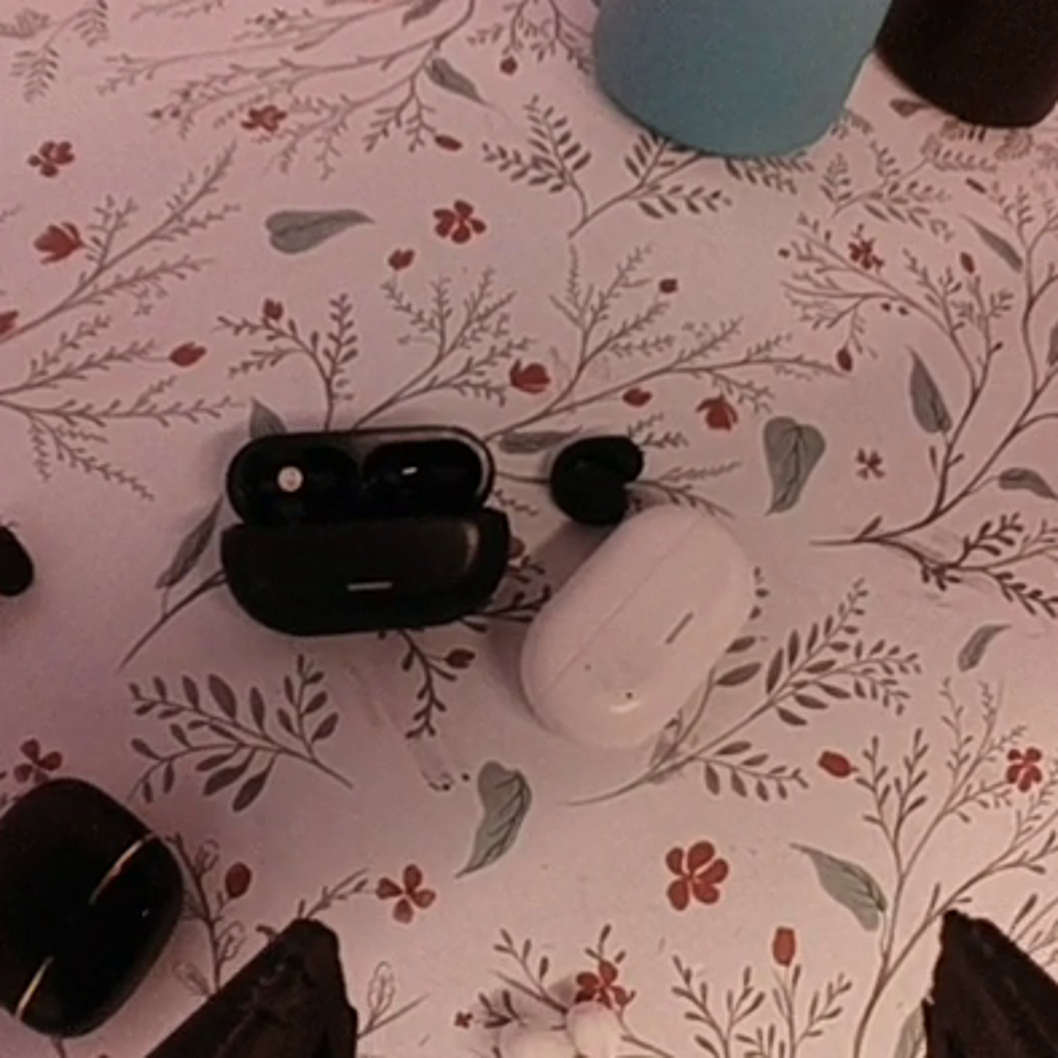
1. Grasp planning: width of the charging case seen at [632, 635]? Tell me briefly.
I'd put it at 3.9 cm.
2. When you look at this photo, can you tell me which of the two, the protruding earbud seen at [597, 468] or the charging case seen at [632, 635], is positioned farther away from the camera that took it? Tell me briefly.
The protruding earbud is the more distant one.
3. How wide do my fingers need to spread to hold the protruding earbud seen at [597, 468]? Tell me briefly.
2.3 cm wide.
4. How long is the charging case seen at [632, 635] in reality? Tell me briefly.
My estimate is 6.5 cm.
